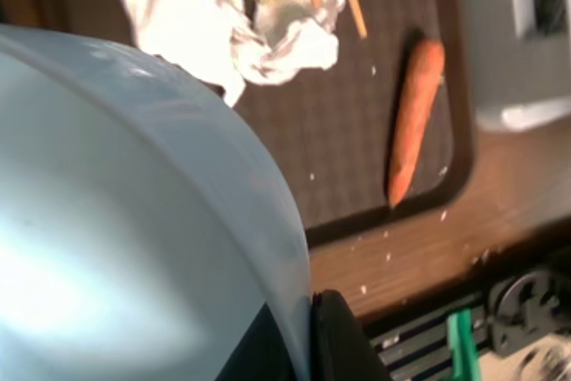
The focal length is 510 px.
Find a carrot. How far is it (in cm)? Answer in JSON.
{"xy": [426, 65], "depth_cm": 37.7}
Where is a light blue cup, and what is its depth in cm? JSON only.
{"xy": [54, 229], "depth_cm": 13.7}
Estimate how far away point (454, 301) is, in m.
0.414
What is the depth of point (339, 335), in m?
0.073
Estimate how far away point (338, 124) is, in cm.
37.5
